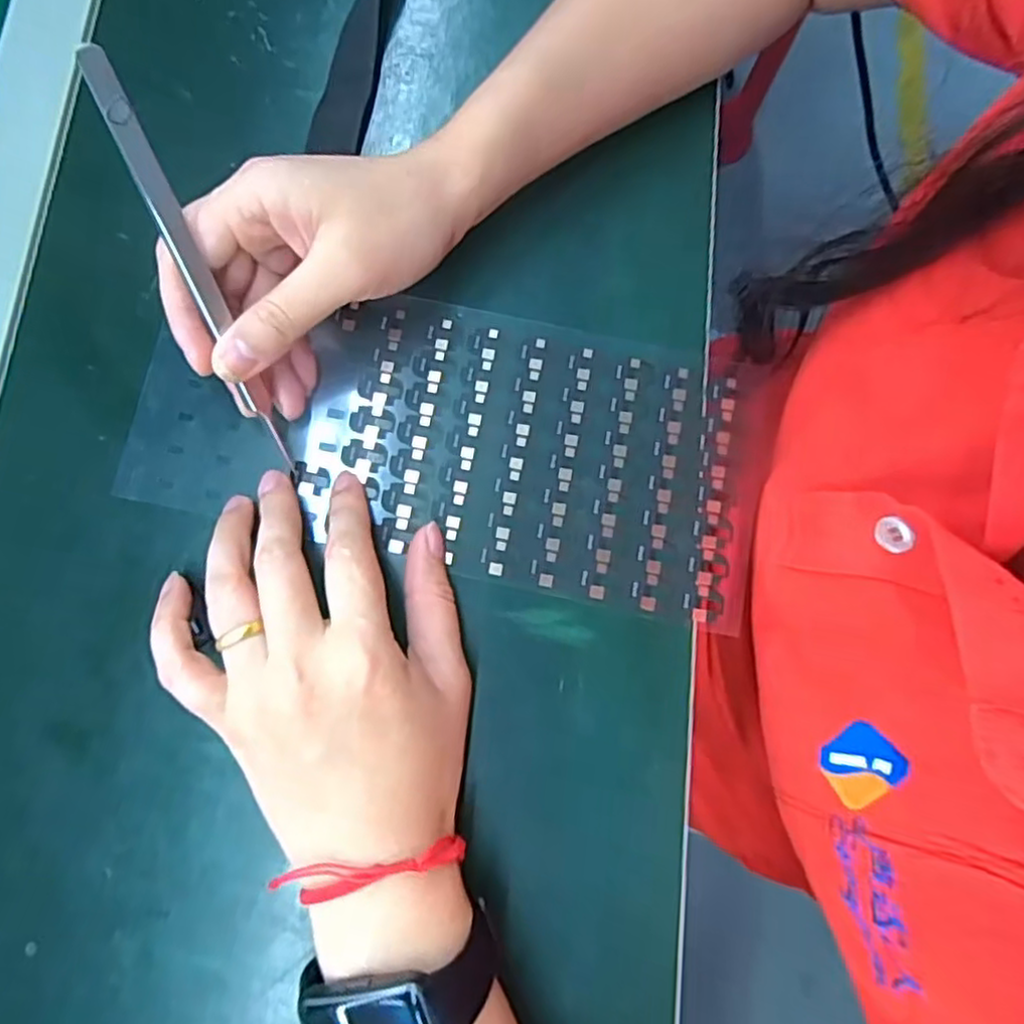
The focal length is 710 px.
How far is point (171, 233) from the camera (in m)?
0.250
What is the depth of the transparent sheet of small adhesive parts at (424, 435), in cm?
30.0
